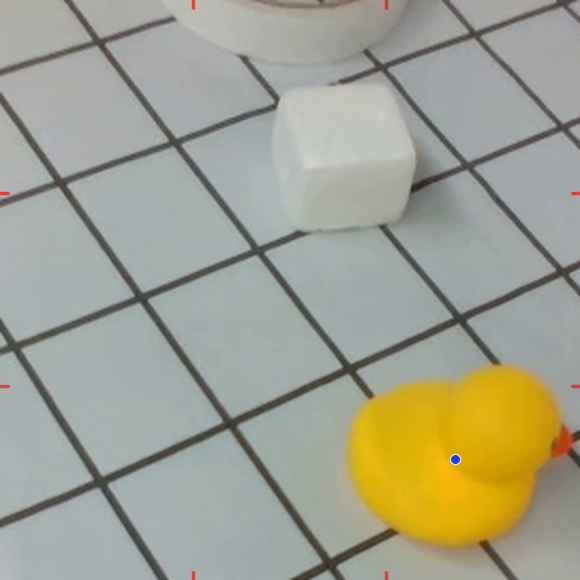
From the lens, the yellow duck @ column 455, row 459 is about 0.327 meters away.
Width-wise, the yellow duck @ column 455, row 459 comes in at 0.058 meters.
